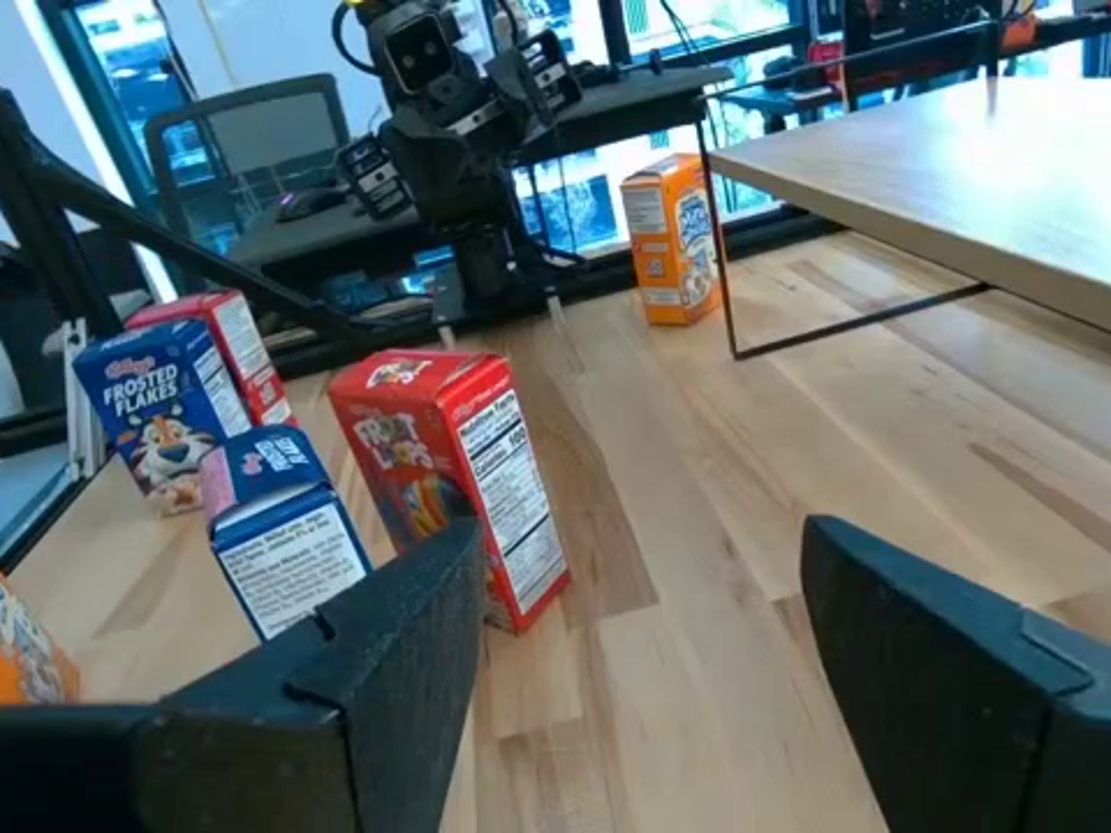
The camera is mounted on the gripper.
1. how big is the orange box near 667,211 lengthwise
12.8 cm
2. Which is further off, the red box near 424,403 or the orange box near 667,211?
the orange box
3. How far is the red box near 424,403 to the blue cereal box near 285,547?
7.8 cm
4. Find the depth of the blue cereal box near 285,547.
23.5 cm
